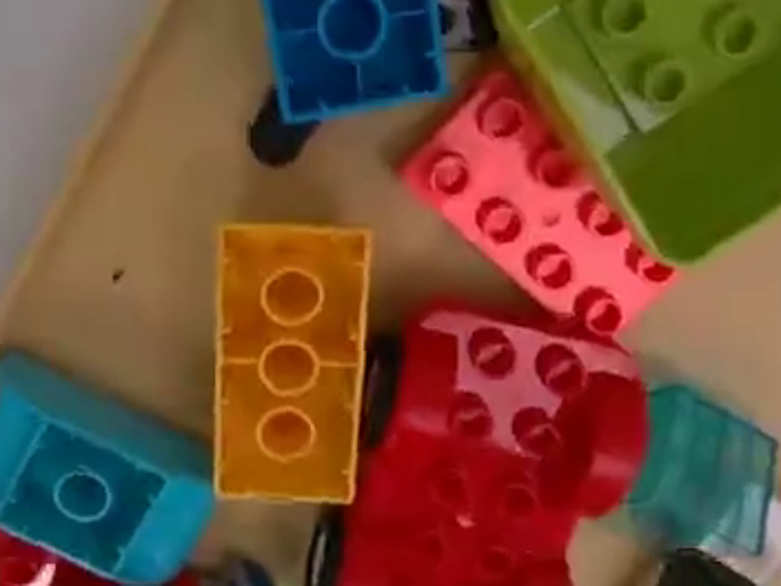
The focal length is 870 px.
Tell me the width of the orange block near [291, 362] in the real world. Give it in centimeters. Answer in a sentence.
The width across the orange block near [291, 362] works out to 3.3 centimeters.
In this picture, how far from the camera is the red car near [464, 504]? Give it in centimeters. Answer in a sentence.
Relative to the camera, the red car near [464, 504] sits at a depth of 20.3 centimeters.
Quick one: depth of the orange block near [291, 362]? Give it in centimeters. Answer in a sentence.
Seen from the camera, the orange block near [291, 362] lies at a depth of 19.5 centimeters.
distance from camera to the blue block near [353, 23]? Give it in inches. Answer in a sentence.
The blue block near [353, 23] sits 6.6 inches from the camera.
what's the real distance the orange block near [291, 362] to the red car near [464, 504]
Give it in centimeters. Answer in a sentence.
The orange block near [291, 362] and the red car near [464, 504] are 5.3 centimeters apart.
